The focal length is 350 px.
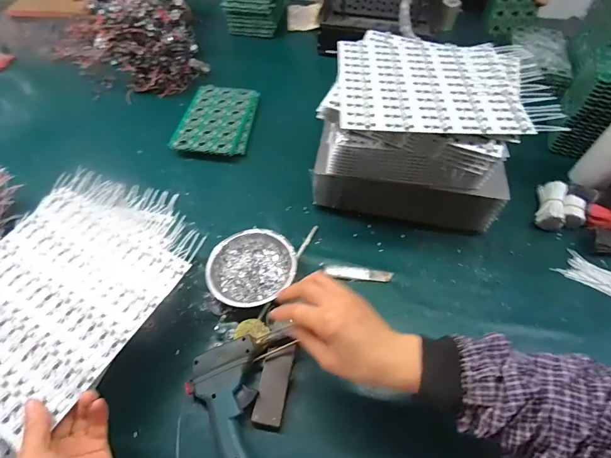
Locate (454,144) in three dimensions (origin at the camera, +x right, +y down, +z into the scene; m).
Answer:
(0.184, -0.105, 0.436)

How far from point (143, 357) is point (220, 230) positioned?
0.723ft

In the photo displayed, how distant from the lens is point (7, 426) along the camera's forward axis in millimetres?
340

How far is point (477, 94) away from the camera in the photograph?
0.470m

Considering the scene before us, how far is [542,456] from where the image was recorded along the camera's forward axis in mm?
296

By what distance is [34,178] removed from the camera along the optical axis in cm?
95.3

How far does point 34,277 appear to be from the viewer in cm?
42.1

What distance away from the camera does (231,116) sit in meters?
0.720

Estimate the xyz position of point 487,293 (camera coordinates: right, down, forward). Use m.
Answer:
(0.275, 0.097, 0.532)

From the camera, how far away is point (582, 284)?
0.535 metres

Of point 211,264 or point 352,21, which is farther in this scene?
point 352,21

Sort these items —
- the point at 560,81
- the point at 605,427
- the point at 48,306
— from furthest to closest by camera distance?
the point at 560,81, the point at 48,306, the point at 605,427

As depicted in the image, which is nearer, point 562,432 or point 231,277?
point 562,432

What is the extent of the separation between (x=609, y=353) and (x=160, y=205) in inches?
26.05

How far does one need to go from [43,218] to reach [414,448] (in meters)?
0.564

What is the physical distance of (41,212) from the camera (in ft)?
1.607

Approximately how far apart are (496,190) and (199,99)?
60.8cm

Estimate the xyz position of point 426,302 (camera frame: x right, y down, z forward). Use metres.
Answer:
(0.180, 0.109, 0.526)

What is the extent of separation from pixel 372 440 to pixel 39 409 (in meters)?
0.359

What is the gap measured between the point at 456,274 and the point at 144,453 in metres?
0.500

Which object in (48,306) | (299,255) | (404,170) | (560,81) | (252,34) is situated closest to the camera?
(48,306)

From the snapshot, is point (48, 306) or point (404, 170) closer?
point (48, 306)

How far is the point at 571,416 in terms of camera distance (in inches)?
11.33
